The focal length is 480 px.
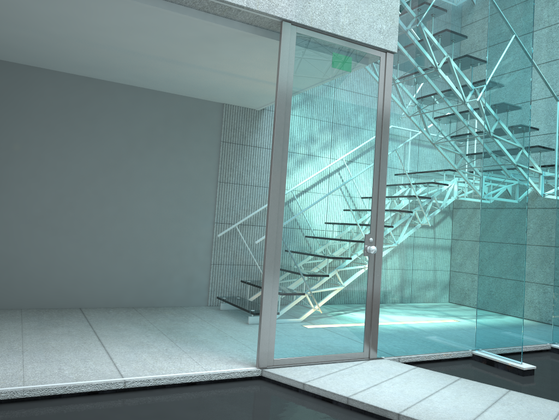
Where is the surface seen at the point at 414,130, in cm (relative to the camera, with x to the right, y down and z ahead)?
(95, -44, 338)

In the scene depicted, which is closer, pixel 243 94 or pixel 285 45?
pixel 285 45

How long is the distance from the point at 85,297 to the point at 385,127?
2.89 metres

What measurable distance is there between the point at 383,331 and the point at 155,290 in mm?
2230

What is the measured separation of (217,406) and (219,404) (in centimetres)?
3

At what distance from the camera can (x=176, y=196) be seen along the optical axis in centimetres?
458

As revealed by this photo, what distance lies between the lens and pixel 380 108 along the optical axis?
3.25 metres

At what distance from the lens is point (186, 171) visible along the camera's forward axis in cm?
464

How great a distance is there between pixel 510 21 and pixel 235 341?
10.1 ft

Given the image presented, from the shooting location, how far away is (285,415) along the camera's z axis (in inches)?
88.8

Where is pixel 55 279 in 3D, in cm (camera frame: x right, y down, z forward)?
(-189, 73, 407)

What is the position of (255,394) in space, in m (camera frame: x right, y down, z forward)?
(-0.12, 1.04, 2.51)

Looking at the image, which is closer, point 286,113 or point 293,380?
point 293,380

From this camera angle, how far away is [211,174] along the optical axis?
476 cm

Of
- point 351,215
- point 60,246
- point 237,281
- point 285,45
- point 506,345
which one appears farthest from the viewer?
point 237,281

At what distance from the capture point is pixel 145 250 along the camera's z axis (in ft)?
14.6

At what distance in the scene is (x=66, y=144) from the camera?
4.14m

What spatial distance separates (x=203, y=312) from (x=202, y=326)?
1.91 ft

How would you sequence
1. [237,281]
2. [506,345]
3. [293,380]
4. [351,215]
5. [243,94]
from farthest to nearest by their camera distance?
[237,281] > [243,94] > [506,345] > [351,215] > [293,380]

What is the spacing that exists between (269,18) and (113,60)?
4.96 ft

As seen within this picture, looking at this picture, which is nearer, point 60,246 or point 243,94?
point 60,246

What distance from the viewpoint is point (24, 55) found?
378cm

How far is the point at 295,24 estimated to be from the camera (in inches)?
116
